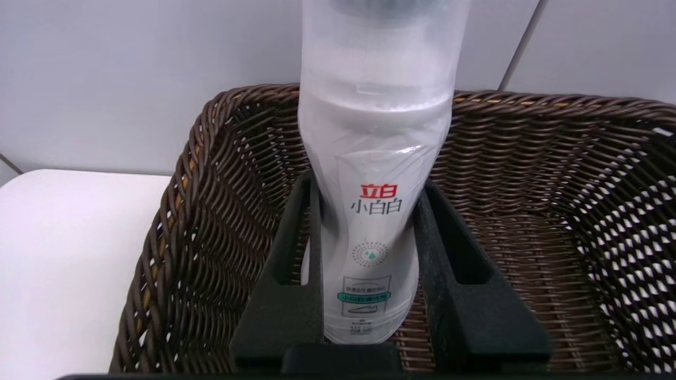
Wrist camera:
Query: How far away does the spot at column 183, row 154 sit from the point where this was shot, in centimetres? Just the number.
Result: 19.4
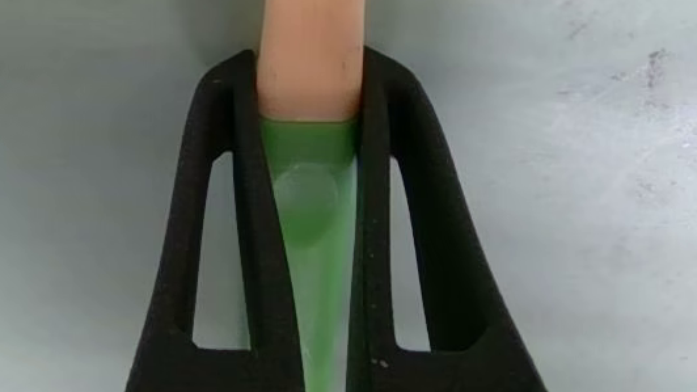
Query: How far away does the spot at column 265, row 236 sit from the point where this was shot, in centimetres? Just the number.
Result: 8.9
